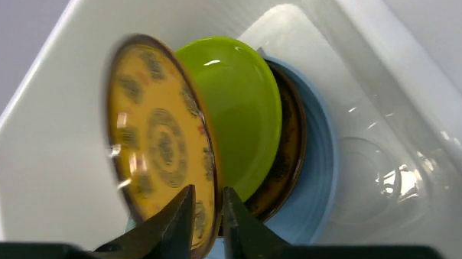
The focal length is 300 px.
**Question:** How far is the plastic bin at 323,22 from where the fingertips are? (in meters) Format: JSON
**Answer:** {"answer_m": 0.190}

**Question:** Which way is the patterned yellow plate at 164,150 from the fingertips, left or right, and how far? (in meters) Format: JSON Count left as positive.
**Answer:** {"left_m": 0.032}

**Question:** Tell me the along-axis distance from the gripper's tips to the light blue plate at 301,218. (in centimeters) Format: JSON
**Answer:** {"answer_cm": 2.1}

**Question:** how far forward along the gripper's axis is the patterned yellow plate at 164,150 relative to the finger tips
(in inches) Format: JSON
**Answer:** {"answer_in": 2.0}

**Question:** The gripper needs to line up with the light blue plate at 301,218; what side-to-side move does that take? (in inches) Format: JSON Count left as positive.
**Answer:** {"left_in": -2.5}

